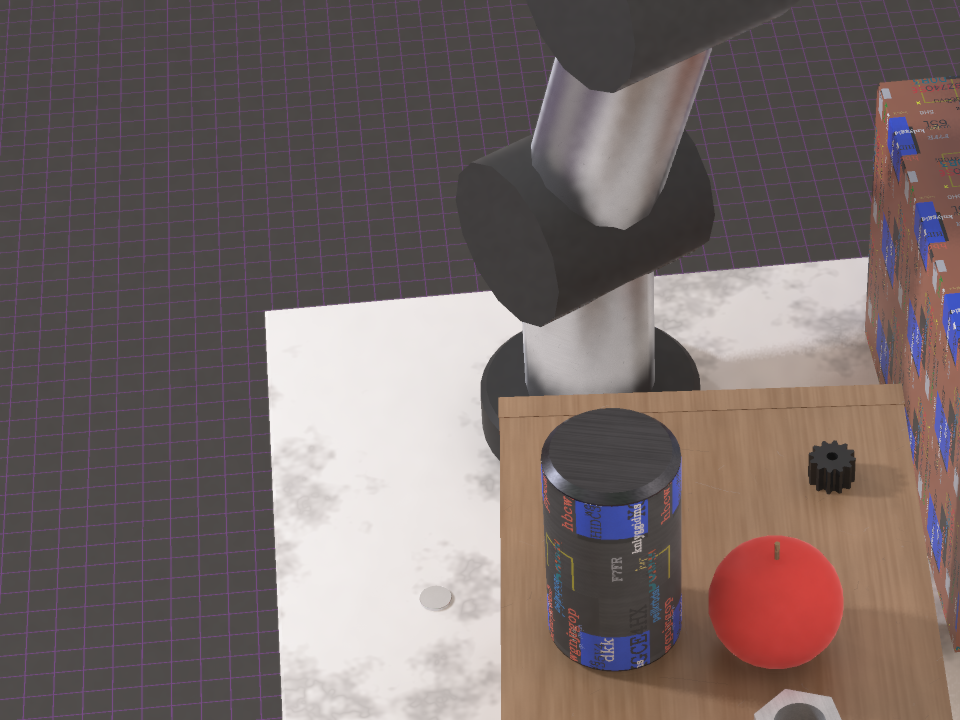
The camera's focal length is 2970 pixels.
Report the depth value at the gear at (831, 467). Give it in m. The depth is 1.53 metres.
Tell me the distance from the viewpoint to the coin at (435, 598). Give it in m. The coin at (435, 598) sits about 1.75 metres away.
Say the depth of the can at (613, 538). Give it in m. 1.39 metres or so.
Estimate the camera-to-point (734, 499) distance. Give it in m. 1.54 metres, roughly.
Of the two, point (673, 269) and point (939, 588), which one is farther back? Looks like point (673, 269).
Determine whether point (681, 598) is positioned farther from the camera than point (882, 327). no
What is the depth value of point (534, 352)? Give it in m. Its depth is about 1.80 metres.
